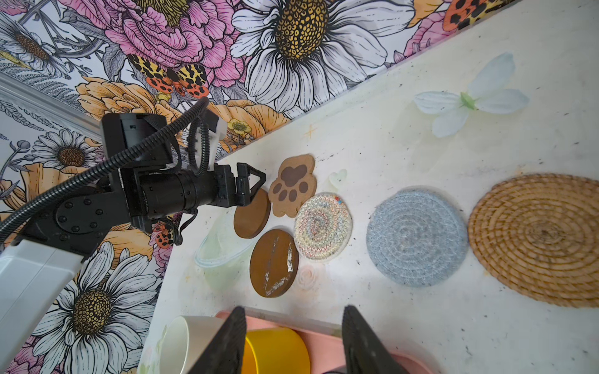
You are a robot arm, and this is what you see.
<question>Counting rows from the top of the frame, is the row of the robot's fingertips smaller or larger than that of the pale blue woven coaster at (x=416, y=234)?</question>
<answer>larger</answer>
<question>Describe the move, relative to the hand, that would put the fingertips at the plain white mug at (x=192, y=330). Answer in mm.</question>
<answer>141 millimeters left, 203 millimeters down and 127 millimeters forward</answer>
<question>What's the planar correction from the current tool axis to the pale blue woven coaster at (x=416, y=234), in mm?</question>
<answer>146 millimeters right and 58 millimeters down</answer>
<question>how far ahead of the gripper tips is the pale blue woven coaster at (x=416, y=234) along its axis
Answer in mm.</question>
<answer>about 137 millimeters</answer>
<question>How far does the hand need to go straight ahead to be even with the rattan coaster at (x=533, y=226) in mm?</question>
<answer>about 95 millimeters</answer>
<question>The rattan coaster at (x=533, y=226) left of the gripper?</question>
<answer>no</answer>
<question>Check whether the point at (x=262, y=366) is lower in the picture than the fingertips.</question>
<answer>yes</answer>
